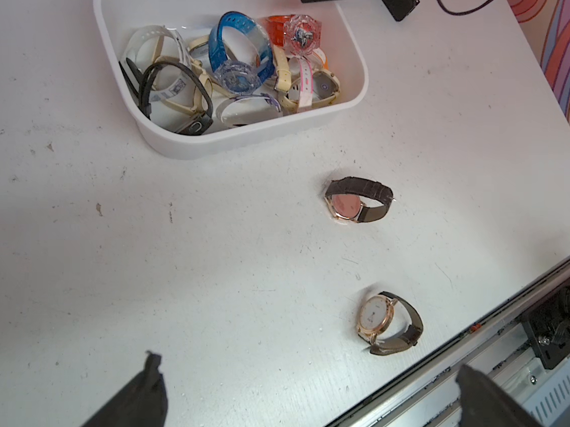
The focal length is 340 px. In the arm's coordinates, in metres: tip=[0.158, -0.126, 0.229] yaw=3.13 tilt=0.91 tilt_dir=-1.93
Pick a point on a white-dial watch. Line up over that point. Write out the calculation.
White-dial watch: at (376, 314)
Where the gripper would land: (202, 354)
Gap right in the picture ≈ 0.159 m
Gap up in the picture ≈ 0.033 m
Picture right, in the arm's axes = (cos(yaw), sin(yaw)) = (cos(3.13), sin(3.13)) = (-1.000, 0.012)
Picture up, in the arm's axes = (-sin(yaw), cos(yaw)) = (-0.012, -1.000)
Move = gap right * picture right + gap up * picture up = 0.159 * (-1.000, 0.012) + 0.033 * (-0.012, -1.000) = (-0.159, -0.031) m
New position = tip + move = (0.158, -0.126) + (-0.159, -0.031) = (-0.001, -0.157) m
Length of the move = sqrt((-0.159)^2 + (-0.031)^2) = 0.162 m
Lined up before moving (within 0.02 m)? 0.162 >= 0.02, so no
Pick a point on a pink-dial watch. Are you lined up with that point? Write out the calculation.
Pink-dial watch: at (346, 206)
Where the gripper would land: (202, 354)
Gap right in the picture ≈ 0.136 m
Gap up in the picture ≈ 0.138 m
Picture right, in the arm's axes = (cos(yaw), sin(yaw)) = (cos(3.13), sin(3.13)) = (-1.000, 0.012)
Picture up, in the arm's axes = (-sin(yaw), cos(yaw)) = (-0.012, -1.000)
Move = gap right * picture right + gap up * picture up = 0.136 * (-1.000, 0.012) + 0.138 * (-0.012, -1.000) = (-0.138, -0.136) m
New position = tip + move = (0.158, -0.126) + (-0.138, -0.136) = (0.020, -0.262) m
Length of the move = sqrt((-0.138)^2 + (-0.136)^2) = 0.194 m
Lined up (within 0.02 m)? 0.194 >= 0.02, so no
